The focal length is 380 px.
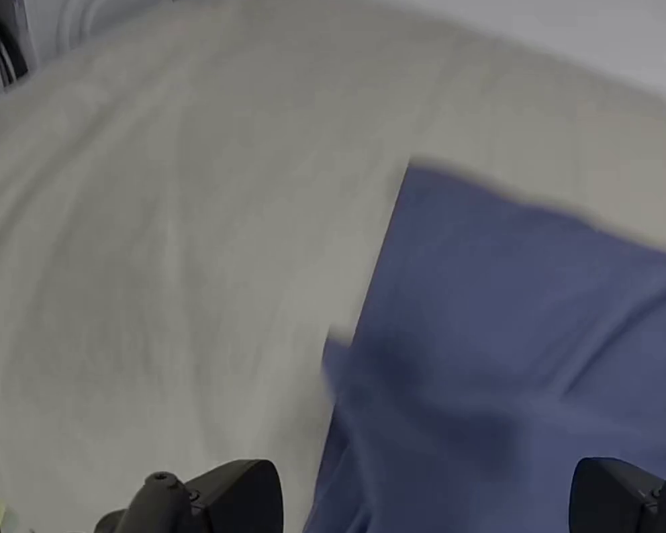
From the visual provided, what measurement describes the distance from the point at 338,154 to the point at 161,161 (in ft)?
0.586

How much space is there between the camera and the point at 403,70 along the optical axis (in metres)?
0.515

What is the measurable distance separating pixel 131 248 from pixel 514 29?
107.7 cm

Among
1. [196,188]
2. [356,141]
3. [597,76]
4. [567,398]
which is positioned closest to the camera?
[567,398]

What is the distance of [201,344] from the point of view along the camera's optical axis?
239 millimetres

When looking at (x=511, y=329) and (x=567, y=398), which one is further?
(x=511, y=329)

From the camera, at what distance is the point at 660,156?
1.489 ft

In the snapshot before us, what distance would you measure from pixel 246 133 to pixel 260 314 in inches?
8.64

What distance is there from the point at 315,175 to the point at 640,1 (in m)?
1.059

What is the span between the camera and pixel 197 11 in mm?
754

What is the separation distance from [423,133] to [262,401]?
1.047ft

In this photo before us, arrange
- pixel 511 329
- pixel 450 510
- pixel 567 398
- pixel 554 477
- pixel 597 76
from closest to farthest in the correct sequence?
pixel 554 477
pixel 450 510
pixel 567 398
pixel 511 329
pixel 597 76

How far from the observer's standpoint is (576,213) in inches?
12.73

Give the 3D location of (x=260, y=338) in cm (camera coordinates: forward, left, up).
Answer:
(24.1, 4.7, -4.5)

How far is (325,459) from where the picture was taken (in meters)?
0.195

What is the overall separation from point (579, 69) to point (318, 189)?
82.0cm

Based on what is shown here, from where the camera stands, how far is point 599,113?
52.2 cm

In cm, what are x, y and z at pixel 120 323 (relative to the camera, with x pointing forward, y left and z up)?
(24.7, 15.3, -3.7)

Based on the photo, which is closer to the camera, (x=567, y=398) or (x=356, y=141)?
(x=567, y=398)

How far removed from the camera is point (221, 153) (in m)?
0.364

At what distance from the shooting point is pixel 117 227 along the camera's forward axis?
11.92 inches

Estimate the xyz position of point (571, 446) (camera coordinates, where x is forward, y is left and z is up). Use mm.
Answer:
(157, -121, -96)

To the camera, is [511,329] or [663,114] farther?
[663,114]
